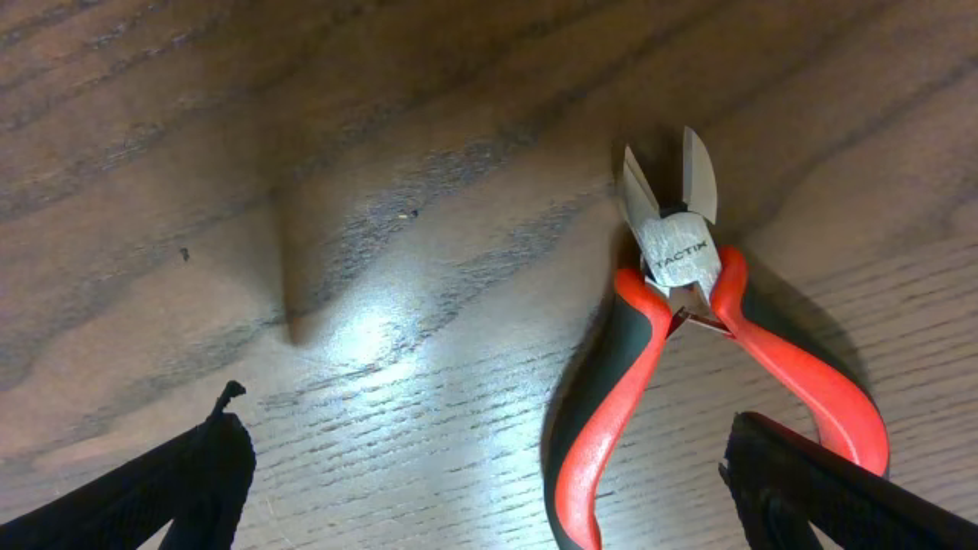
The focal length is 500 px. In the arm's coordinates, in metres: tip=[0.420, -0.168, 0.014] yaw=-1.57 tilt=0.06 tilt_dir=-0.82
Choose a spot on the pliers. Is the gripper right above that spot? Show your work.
Pliers: pixel (683, 262)
Spot straight below the gripper: (479, 380)
Offset right in the image ≈ 0.039 m
Offset up in the image ≈ 0.034 m
Image right, in the arm's axes = (cos(yaw), sin(yaw)) = (cos(-1.57), sin(-1.57)) = (0.001, -1.000)
Image up, in the arm's axes = (-sin(yaw), cos(yaw)) = (1.000, 0.001)
Move = offset right × image right + offset up × image up = 0.039 × (0.001, -1.000) + 0.034 × (1.000, 0.001) = (0.034, -0.039) m
New position = tip + move = (0.420, -0.168) + (0.034, -0.039) = (0.454, -0.207) m
Length of the move = √(0.034² + (-0.039)²) = 0.052 m
Lined up (within 0.02 m)? 0.052 ≥ 0.02, so no
